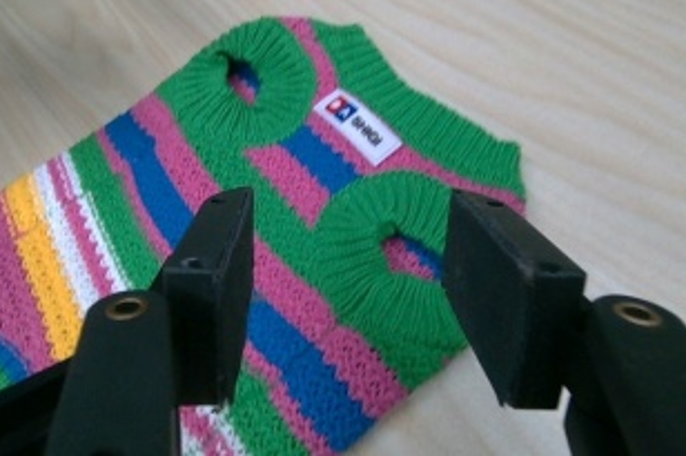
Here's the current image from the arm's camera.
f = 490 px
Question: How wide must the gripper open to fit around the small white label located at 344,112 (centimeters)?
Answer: roughly 1.4cm

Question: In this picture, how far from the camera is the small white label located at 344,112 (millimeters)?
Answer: roughly 191mm

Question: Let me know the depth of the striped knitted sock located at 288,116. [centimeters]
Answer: roughly 20.0cm

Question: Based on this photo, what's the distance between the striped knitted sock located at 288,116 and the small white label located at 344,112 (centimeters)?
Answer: roughly 2.4cm

